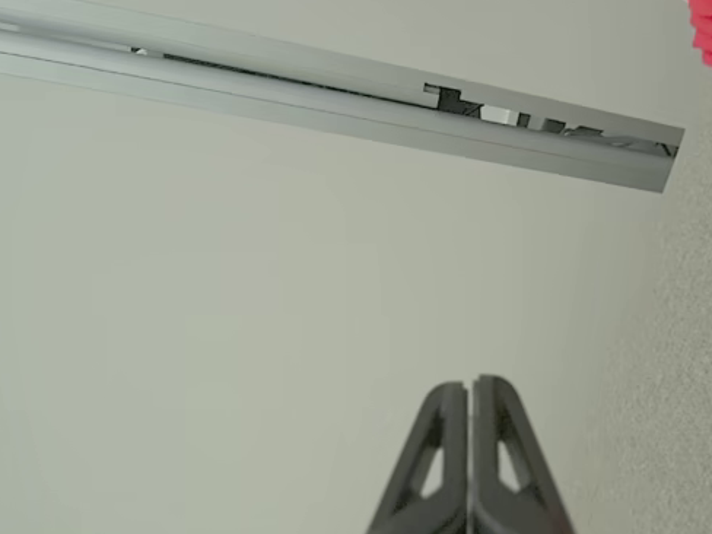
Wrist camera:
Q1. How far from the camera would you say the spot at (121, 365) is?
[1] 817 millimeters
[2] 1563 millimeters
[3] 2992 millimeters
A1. 1

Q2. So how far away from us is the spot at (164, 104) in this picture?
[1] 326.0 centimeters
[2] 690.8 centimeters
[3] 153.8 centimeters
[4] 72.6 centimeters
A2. 4

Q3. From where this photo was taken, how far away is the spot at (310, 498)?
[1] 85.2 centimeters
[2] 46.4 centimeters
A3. 1

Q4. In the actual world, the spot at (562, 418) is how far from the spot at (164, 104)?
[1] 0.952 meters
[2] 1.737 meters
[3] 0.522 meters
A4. 3

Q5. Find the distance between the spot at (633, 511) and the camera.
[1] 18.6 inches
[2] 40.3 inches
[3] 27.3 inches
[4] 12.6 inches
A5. 4

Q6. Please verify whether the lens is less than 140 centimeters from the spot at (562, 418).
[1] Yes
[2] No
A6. 1

